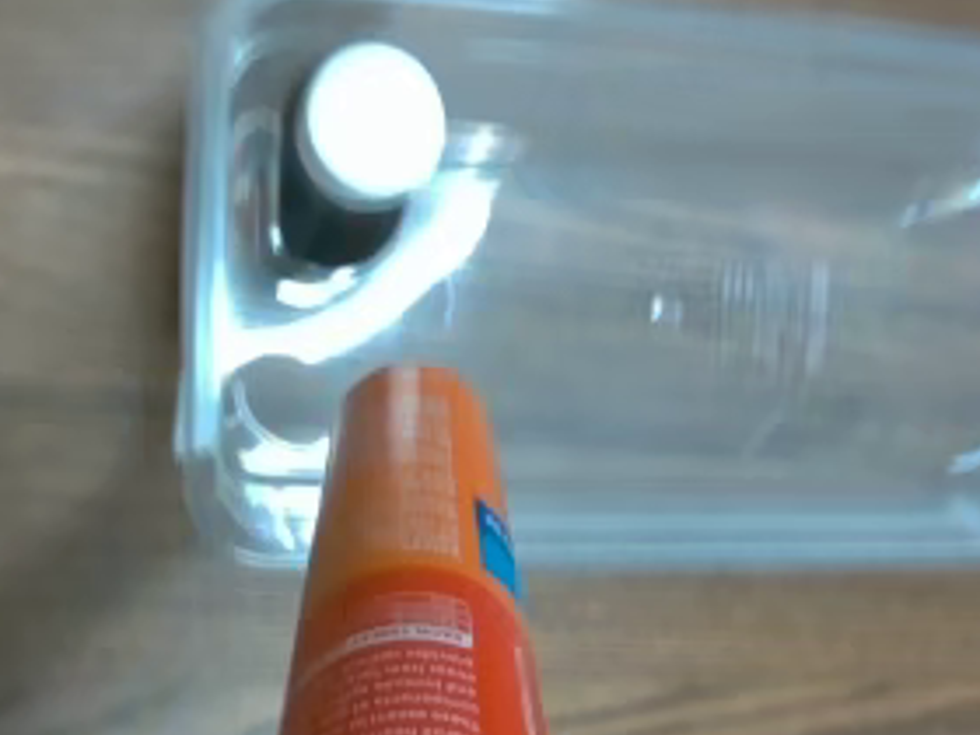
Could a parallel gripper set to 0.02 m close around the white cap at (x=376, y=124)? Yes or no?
No.
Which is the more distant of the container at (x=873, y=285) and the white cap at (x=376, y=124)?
The container.
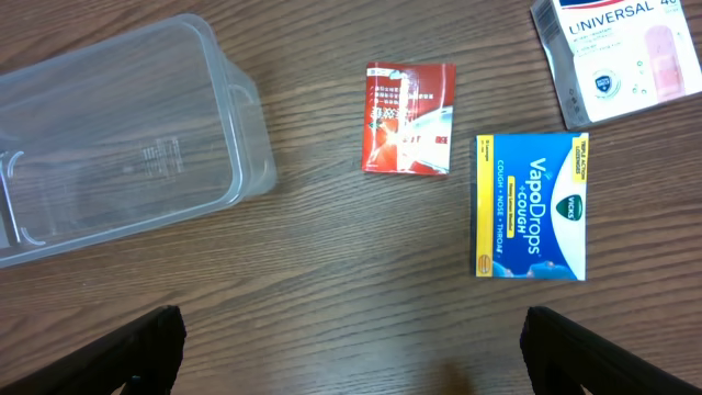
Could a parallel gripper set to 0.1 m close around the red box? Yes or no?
Yes.
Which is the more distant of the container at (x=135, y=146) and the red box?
The container.
